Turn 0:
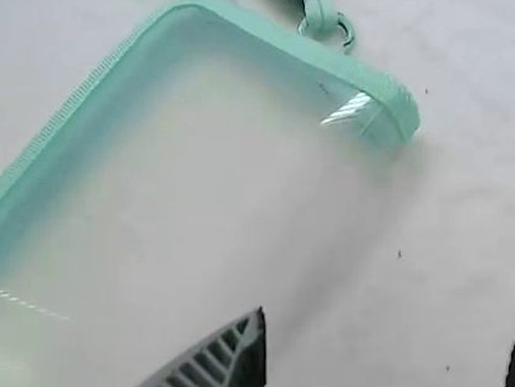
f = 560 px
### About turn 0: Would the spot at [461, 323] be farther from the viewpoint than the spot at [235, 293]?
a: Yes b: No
b: No

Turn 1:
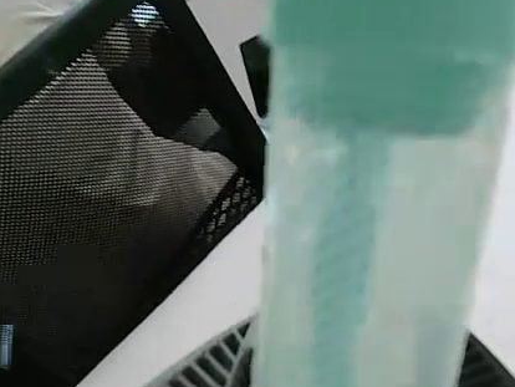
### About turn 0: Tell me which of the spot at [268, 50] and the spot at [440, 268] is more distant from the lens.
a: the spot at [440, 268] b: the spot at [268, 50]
b: the spot at [268, 50]

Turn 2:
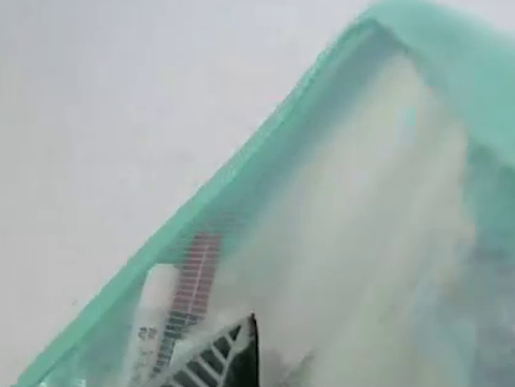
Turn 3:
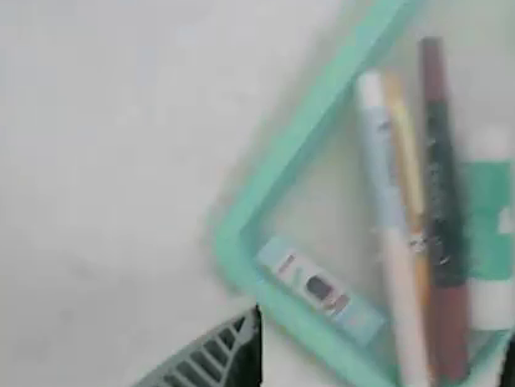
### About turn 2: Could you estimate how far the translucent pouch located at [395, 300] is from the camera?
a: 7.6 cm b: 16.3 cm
b: 16.3 cm

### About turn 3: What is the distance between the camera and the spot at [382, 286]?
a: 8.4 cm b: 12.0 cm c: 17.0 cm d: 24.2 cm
d: 24.2 cm

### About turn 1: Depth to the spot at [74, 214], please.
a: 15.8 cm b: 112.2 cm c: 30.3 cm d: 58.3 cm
d: 58.3 cm

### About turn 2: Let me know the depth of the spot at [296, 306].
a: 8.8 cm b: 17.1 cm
b: 17.1 cm

